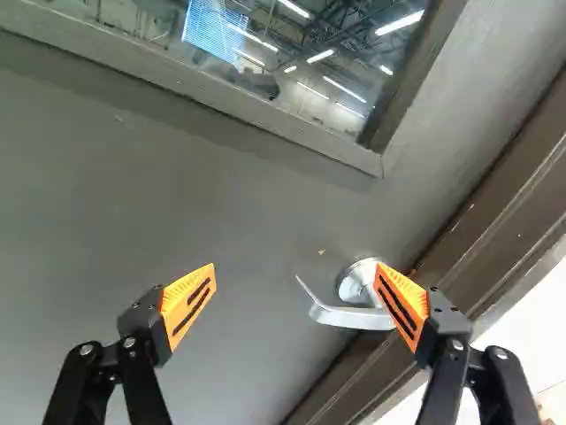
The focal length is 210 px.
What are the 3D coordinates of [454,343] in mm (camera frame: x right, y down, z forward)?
(82, 62, 104)

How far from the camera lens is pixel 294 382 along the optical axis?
15.98 inches

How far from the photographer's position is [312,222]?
24.1 cm

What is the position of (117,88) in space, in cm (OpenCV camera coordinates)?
(-13.2, -10.0, 15.5)

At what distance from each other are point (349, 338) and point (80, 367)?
37.1 cm

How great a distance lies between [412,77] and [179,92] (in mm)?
198

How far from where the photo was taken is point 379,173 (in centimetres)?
22.0

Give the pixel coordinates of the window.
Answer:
(305, 81)

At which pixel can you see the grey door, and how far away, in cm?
(177,187), 19.4 cm

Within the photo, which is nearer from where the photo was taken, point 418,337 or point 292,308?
point 418,337

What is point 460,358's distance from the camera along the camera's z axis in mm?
97

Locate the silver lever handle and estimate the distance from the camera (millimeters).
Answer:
(341, 315), 228 millimeters

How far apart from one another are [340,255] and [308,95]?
0.609 feet

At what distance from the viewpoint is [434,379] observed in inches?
3.52

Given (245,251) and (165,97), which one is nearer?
(165,97)

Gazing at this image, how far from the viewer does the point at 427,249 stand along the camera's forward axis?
0.297 meters

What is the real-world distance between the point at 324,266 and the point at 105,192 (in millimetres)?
244

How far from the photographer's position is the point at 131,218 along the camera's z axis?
0.658 feet

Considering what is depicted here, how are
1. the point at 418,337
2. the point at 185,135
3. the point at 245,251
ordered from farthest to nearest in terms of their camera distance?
1. the point at 245,251
2. the point at 185,135
3. the point at 418,337

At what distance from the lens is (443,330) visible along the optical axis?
108 mm
